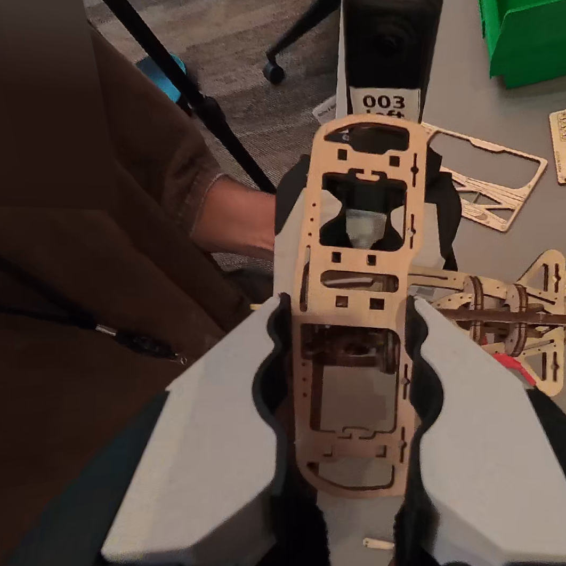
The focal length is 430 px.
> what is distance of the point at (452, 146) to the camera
20 inches
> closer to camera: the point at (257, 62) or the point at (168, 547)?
the point at (168, 547)
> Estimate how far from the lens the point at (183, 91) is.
31 inches
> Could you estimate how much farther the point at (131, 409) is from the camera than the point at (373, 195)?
4 inches
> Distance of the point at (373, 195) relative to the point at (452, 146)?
12 inches
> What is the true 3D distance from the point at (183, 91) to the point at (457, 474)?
32 inches
